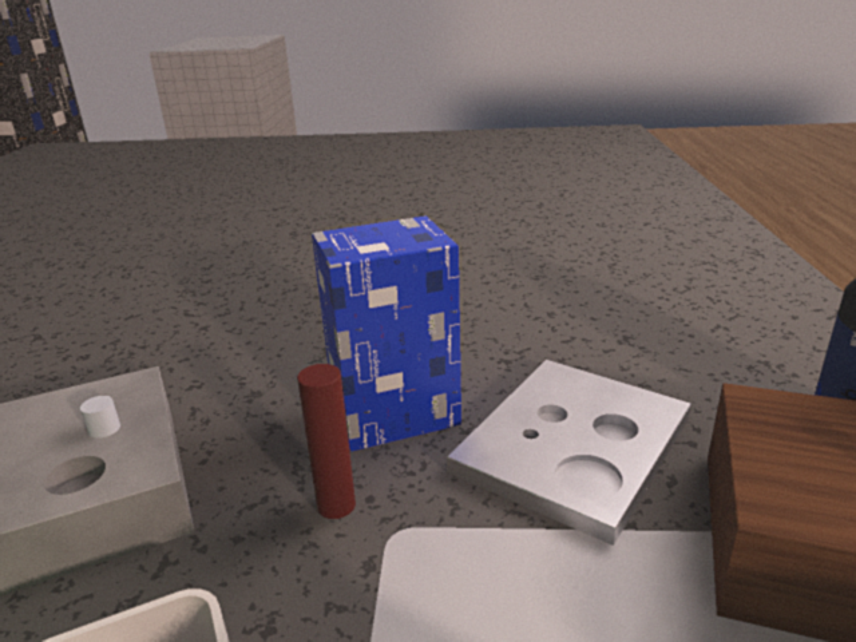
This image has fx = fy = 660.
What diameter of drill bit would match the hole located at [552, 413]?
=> 0.7in
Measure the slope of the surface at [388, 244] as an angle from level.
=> 0°
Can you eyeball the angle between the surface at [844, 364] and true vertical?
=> 0°
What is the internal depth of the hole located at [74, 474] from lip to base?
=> 0.5in
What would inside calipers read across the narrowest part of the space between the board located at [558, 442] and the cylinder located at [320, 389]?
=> 2.1in
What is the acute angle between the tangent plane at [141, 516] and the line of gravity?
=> 0°
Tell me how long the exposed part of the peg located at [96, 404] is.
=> 0.6in
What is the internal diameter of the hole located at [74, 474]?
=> 1.1in
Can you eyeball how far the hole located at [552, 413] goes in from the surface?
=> 0.2in
